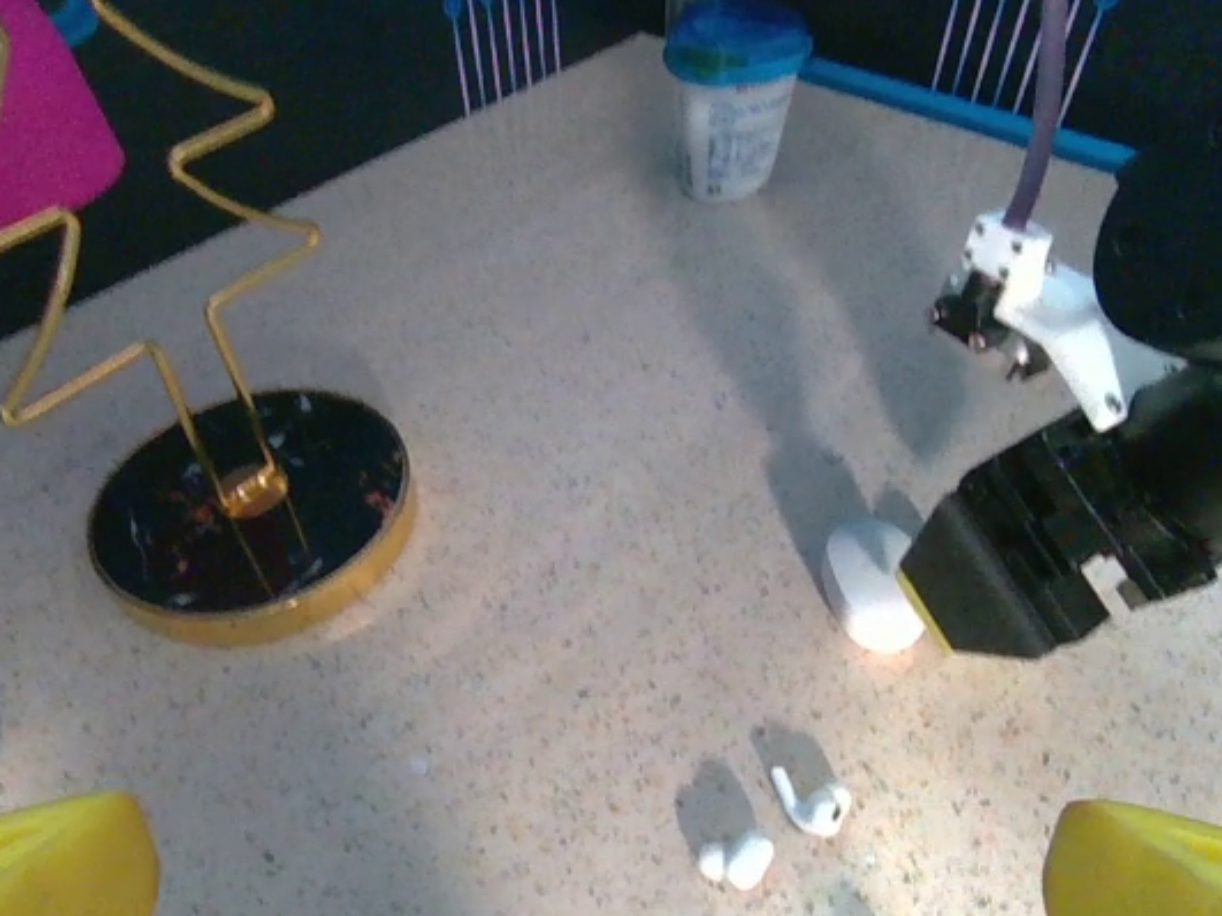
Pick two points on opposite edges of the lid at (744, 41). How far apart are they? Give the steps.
True span ≈ 9.3 cm
Edges: (668, 41), (811, 41)
Apparent span = 811 - 668 = 143 px
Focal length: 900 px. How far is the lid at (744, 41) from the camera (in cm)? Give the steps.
Depth = focal length * true span / apparent span = 900 * 9.3 / 143 = 58.5 cm
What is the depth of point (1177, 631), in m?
0.386
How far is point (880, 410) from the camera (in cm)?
48.8
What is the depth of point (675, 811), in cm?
34.1
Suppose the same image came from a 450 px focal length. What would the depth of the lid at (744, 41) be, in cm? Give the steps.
Depth = focal length * true span / apparent span = 450 * 9.3 / 143 = 29.3 cm
